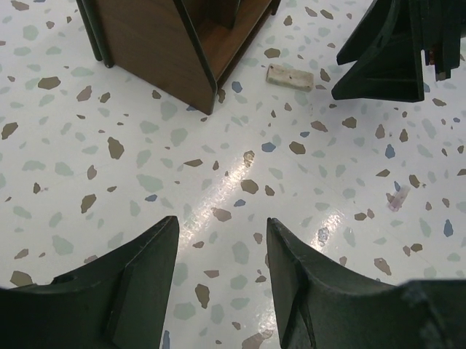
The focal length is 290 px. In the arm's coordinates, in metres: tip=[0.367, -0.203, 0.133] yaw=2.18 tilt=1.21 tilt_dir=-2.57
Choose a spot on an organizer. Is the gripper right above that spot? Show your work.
Organizer: pixel (183, 46)
Going straight down, the gripper lands at: (212, 249)
Gap right in the picture ≈ -0.032 m
Gap up in the picture ≈ 0.152 m
Picture right, in the arm's axes = (cos(yaw), sin(yaw)) = (cos(2.18), sin(2.18)) = (-0.572, 0.820)
Picture up, in the arm's axes = (-sin(yaw), cos(yaw)) = (-0.820, -0.572)
Move = gap right × picture right + gap up × picture up = -0.032 × (-0.572, 0.820) + 0.152 × (-0.820, -0.572) = (-0.106, -0.113) m
Target = tip + move = (0.367, -0.203) + (-0.106, -0.113) = (0.261, -0.316) m
Distance to move = √((-0.106)² + (-0.113)²) = 0.155 m
Lined up (within 0.02 m)? 0.155 ≥ 0.02, so no
